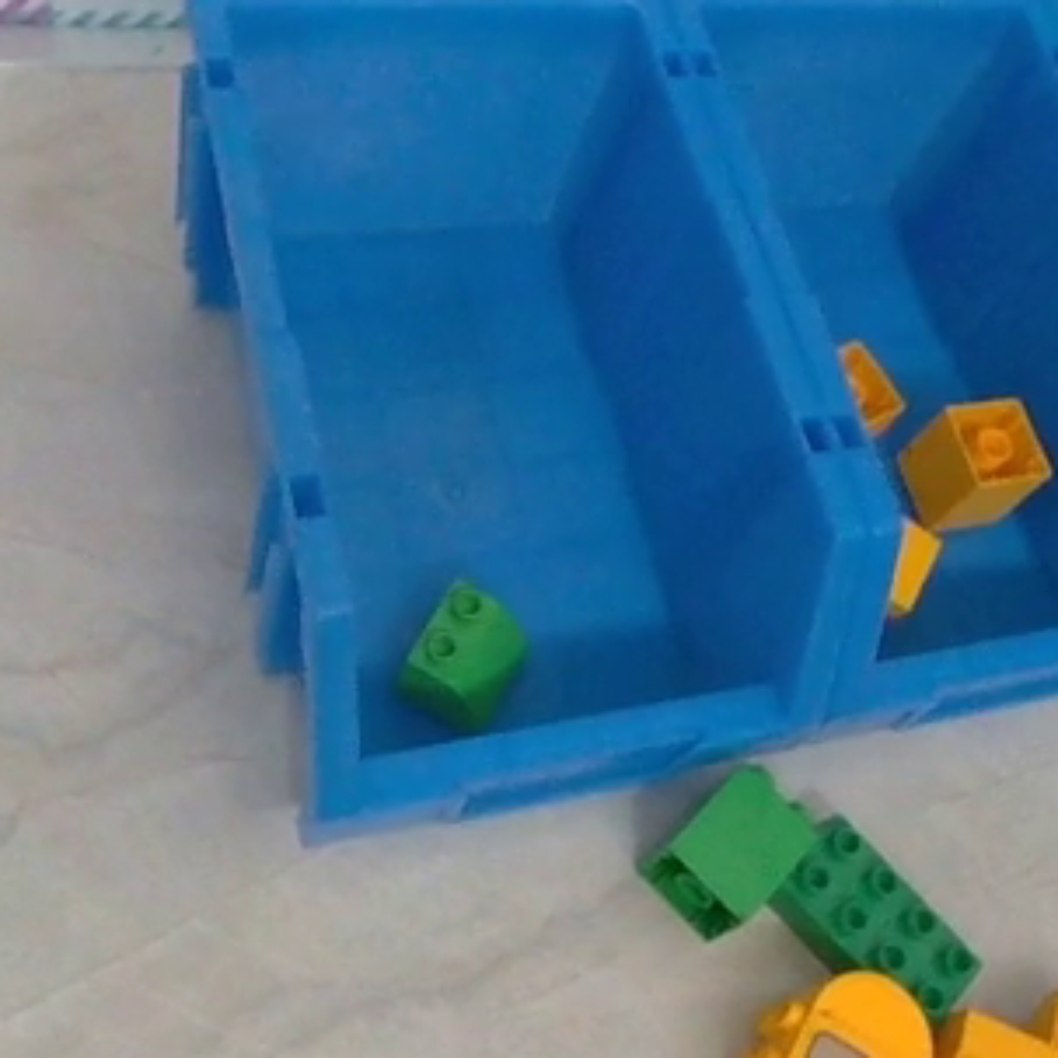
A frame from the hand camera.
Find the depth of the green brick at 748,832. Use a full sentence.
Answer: From where the picture was taken, the green brick at 748,832 is about 40.8 cm away.
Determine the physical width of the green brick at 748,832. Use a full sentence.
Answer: A gripper closing on the green brick at 748,832 needs an opening of about 3.1 cm.
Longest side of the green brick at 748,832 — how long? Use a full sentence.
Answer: The object referred to as the green brick at 748,832 is roughly 4.8 cm long.
